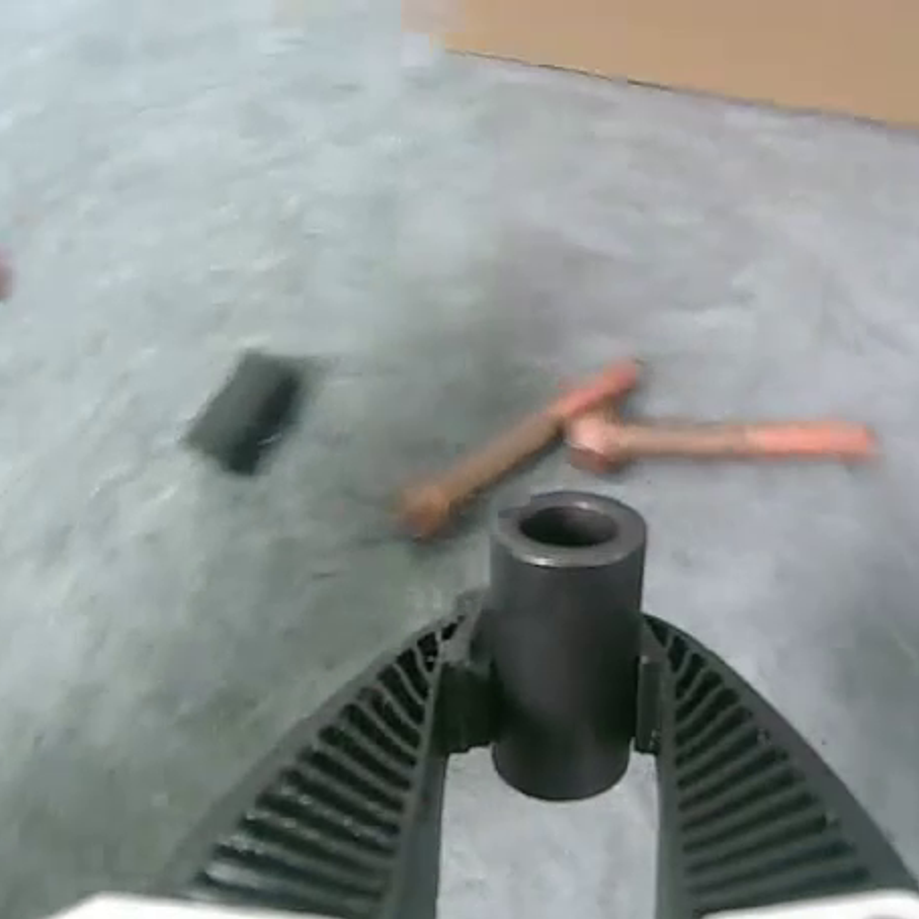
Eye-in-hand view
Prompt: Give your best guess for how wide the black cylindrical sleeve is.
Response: 2.0 centimetres

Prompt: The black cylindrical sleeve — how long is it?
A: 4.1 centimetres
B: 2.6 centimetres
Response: A

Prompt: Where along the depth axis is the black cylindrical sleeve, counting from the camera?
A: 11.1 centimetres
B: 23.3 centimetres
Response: A

